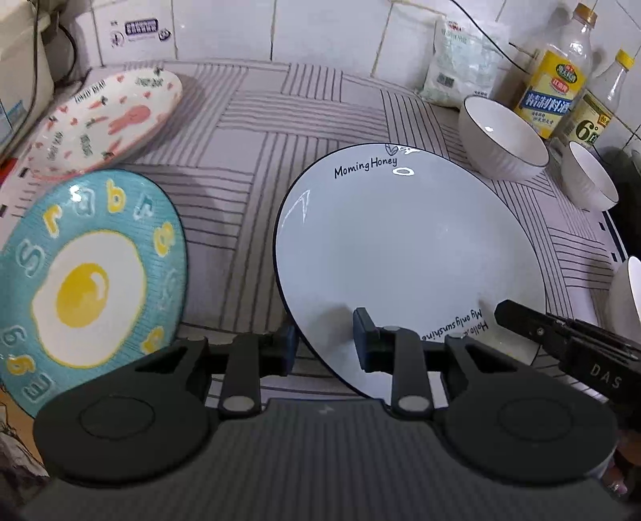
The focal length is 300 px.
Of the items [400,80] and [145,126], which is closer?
[145,126]

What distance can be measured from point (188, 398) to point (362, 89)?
1.301 feet

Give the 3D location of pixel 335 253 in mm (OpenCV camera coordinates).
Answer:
(5, 0, 193)

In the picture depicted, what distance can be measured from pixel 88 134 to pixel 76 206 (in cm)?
14.0

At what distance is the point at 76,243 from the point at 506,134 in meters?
0.47

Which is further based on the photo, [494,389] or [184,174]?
[184,174]

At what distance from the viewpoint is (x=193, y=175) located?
0.25m

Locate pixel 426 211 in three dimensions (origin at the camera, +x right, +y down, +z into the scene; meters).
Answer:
(0.080, -0.034, 0.229)

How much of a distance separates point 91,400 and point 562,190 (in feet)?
1.70

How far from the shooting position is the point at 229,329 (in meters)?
0.20

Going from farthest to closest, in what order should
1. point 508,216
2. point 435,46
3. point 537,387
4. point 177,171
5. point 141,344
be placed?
point 435,46 > point 177,171 > point 508,216 > point 141,344 > point 537,387

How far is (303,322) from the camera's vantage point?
0.15 metres

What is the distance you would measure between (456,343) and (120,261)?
0.22 meters

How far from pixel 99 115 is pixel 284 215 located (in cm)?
31.6

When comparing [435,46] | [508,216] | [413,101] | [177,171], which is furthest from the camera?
[413,101]

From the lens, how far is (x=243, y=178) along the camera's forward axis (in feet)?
0.86

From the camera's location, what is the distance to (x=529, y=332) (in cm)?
15.8

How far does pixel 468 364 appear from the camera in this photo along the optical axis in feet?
0.25

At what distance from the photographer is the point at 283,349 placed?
100 millimetres

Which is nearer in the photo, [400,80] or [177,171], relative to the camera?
[177,171]

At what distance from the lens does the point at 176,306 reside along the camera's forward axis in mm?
164

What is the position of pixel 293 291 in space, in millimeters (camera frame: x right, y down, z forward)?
(-18, 21, 161)

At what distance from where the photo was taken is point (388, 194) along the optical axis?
225 millimetres
